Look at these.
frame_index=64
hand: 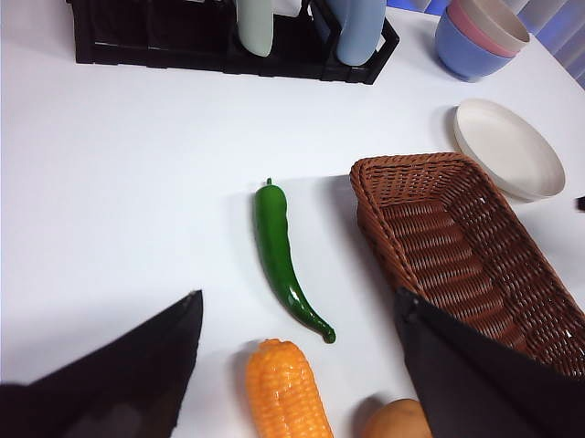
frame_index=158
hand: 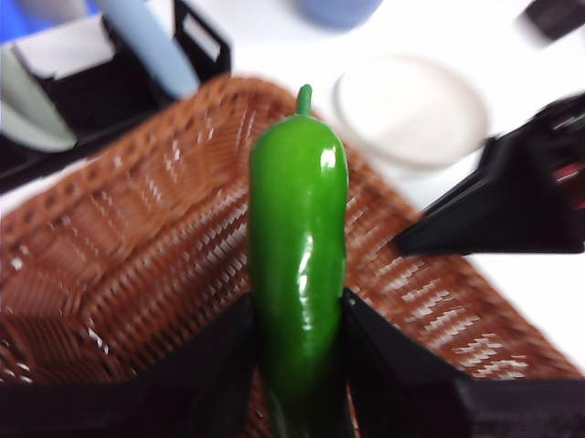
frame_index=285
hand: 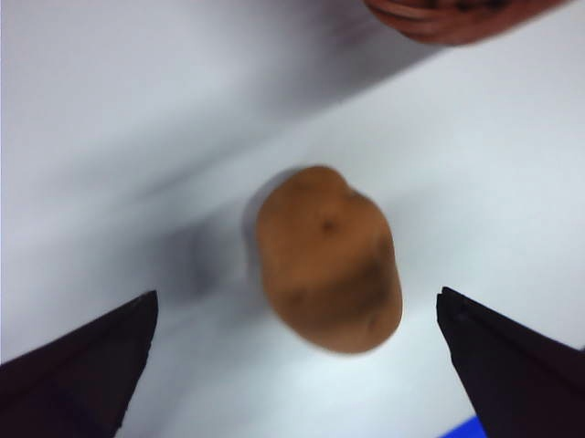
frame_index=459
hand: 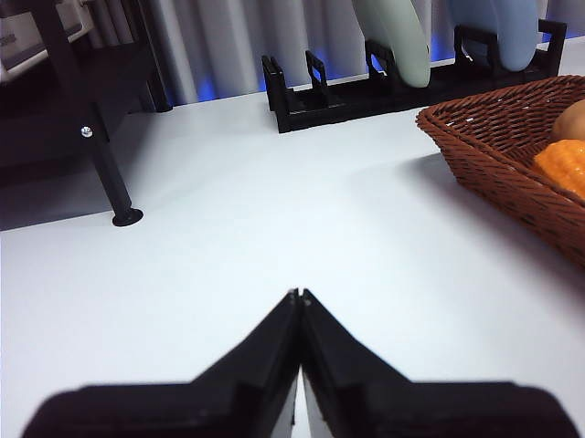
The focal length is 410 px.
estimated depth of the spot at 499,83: 58.1 cm
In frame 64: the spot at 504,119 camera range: 70.7 cm
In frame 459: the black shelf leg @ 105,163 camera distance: 36.5 cm
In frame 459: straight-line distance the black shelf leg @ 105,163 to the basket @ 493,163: 31.4 cm
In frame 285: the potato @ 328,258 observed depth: 18.8 cm
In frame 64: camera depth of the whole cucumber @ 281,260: 37.9 cm
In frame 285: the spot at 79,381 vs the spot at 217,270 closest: the spot at 79,381
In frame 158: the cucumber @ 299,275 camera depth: 10.4 cm
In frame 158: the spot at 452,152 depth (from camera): 50.6 cm
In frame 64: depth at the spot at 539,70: 94.1 cm
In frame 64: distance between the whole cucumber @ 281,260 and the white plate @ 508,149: 48.6 cm
